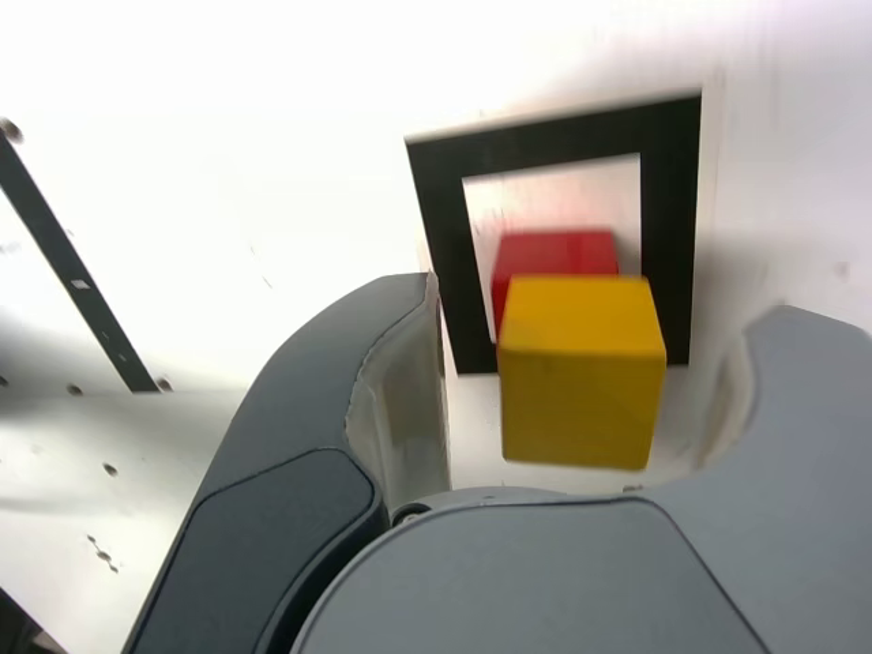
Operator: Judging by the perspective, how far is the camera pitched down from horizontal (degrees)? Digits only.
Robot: 55
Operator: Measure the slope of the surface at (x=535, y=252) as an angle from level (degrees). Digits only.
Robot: 89
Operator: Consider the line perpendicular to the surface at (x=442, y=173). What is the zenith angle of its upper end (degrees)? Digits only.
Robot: 0
